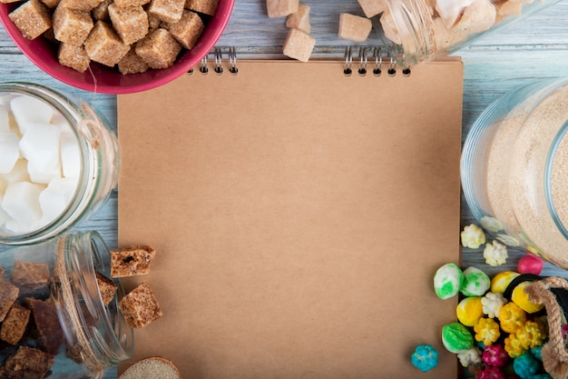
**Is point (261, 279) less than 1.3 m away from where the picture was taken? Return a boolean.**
True

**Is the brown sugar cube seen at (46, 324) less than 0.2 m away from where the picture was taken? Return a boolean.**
False

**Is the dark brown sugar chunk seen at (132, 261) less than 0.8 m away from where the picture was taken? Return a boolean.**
True

